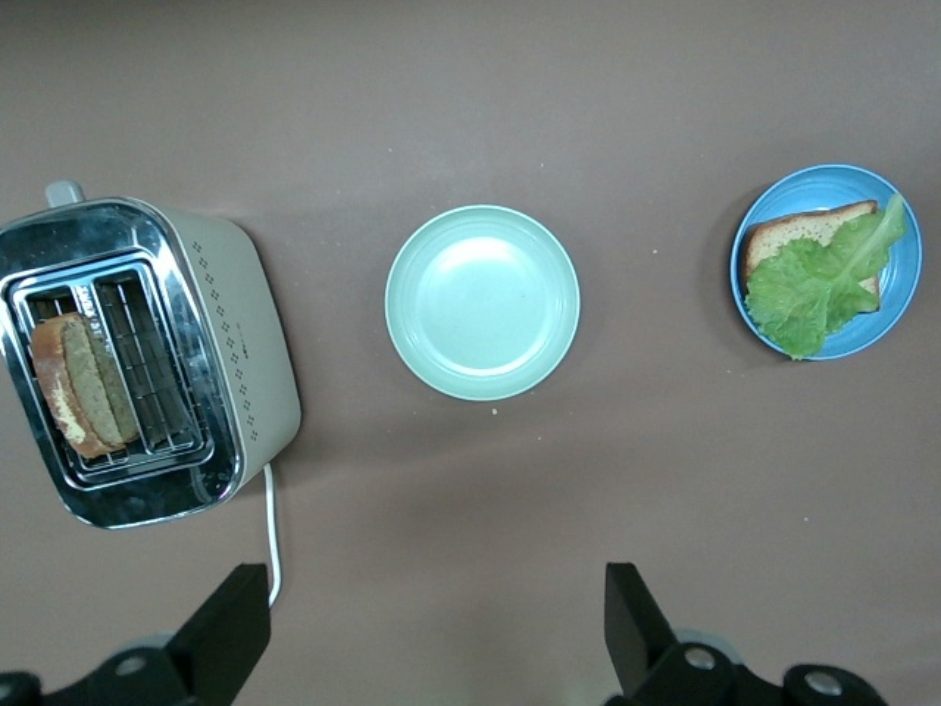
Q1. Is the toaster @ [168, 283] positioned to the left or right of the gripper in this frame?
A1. left

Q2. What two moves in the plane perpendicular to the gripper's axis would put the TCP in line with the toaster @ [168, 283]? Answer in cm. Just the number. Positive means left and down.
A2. 22, -10

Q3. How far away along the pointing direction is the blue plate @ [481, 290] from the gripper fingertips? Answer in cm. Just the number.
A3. 44

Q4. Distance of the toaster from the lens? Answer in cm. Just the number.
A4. 42

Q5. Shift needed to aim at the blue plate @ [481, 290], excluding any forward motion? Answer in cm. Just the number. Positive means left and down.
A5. -2, -10

